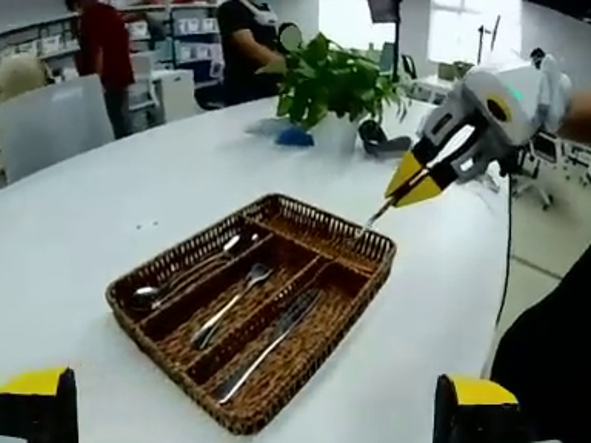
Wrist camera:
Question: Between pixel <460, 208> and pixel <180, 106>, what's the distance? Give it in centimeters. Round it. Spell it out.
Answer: Two hundred seventy-six centimetres

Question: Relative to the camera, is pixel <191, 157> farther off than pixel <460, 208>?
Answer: Yes

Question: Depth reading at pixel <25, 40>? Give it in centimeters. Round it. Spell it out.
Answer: Two hundred seventy-five centimetres

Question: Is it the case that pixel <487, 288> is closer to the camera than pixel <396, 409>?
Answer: No

